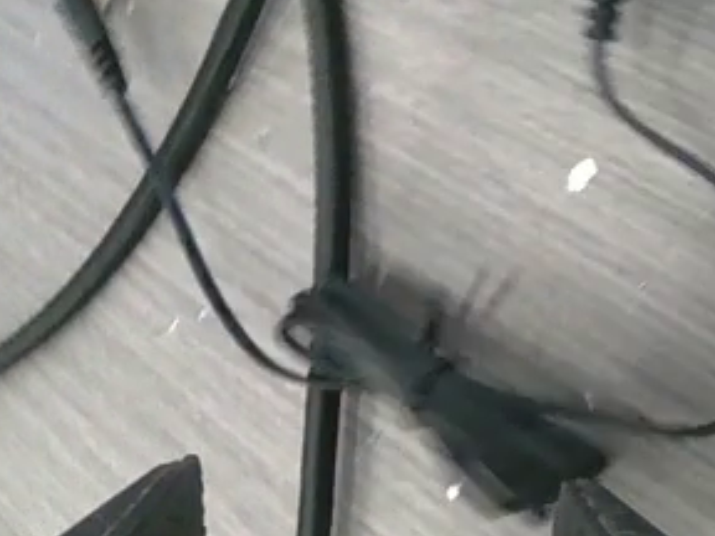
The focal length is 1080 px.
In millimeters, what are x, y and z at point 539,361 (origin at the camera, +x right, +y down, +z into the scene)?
(32, 16, 184)

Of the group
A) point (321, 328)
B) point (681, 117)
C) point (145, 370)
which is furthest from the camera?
point (145, 370)

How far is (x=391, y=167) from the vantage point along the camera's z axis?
0.20 m

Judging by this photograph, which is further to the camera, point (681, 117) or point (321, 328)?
point (321, 328)

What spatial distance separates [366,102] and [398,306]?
0.04m

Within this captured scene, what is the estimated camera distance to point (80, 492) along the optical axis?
26.1 centimetres

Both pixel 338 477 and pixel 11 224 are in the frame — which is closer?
pixel 338 477

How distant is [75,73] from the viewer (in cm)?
25.4

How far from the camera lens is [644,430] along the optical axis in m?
0.17

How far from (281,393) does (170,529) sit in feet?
0.30

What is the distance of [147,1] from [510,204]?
0.10 m

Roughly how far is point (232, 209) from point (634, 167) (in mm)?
88

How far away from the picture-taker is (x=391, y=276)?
202mm

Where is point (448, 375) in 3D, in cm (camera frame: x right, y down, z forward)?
(1.5, 1.8, 17.7)

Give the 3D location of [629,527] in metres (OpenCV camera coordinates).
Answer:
(0.030, 0.028, 0.114)

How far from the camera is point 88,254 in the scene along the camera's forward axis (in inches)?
10.03

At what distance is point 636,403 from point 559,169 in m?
0.04

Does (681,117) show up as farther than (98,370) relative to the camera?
No

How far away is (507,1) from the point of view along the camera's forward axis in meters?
0.19

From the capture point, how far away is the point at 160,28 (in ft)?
0.78

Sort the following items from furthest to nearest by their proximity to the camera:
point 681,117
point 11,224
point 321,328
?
1. point 11,224
2. point 321,328
3. point 681,117

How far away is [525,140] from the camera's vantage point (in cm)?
18.5

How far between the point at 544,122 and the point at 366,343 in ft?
0.16
